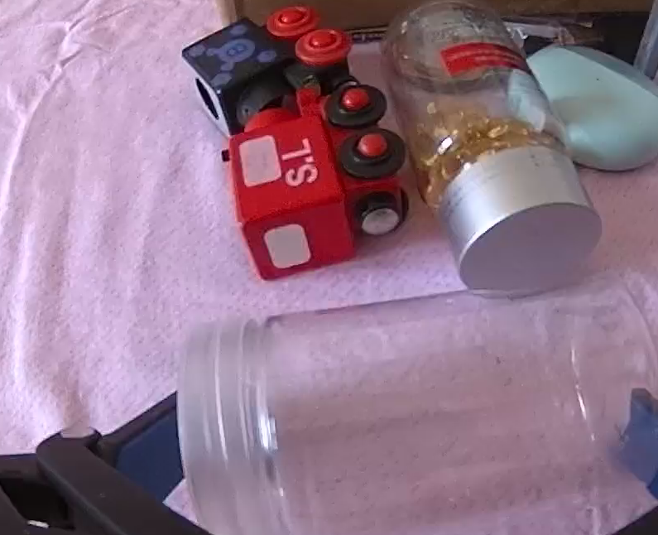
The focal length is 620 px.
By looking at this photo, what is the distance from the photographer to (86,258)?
194 mm

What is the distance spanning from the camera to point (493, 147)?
152mm

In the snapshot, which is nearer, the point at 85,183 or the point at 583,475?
the point at 583,475

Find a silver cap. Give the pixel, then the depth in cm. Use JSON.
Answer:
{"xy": [520, 219], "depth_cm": 14.0}

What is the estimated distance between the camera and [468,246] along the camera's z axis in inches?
5.73

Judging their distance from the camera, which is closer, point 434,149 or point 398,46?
point 434,149

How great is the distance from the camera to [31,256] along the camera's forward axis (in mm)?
197

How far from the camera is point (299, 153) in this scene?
17.1 cm

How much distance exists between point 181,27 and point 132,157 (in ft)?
0.28

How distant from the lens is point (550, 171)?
0.473 ft

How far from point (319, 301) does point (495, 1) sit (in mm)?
153

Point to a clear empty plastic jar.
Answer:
(412, 420)

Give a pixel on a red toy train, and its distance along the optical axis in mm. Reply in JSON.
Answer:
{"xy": [309, 171], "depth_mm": 167}

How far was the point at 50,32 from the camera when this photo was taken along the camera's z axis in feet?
0.92

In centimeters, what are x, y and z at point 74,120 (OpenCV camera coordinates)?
(-10.8, -6.0, 23.8)

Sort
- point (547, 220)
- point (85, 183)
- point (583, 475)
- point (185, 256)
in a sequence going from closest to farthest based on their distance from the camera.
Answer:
point (583, 475), point (547, 220), point (185, 256), point (85, 183)

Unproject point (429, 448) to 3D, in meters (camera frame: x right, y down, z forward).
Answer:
(0.019, 0.035, 0.114)

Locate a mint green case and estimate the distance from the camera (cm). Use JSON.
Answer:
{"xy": [603, 113], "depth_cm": 18.3}

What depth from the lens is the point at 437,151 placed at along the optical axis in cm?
16.1

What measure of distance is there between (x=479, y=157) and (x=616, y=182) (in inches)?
2.69
